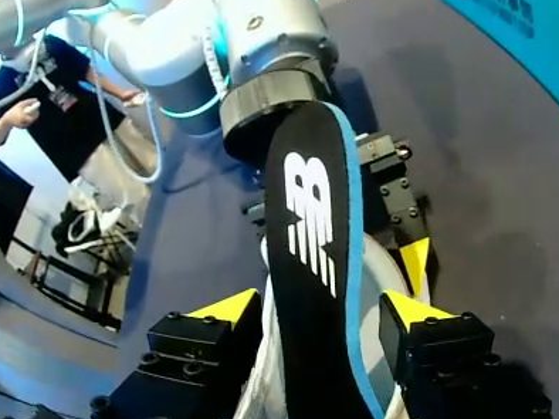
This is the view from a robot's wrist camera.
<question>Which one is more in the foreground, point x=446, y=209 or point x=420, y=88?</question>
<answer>point x=446, y=209</answer>
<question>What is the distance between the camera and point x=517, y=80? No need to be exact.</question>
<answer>222 millimeters</answer>
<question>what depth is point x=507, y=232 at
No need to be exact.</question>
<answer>177 millimeters</answer>
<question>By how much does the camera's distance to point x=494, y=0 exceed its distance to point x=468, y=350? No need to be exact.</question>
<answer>136 millimeters</answer>
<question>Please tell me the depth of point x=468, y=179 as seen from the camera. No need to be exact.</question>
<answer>216 millimeters</answer>
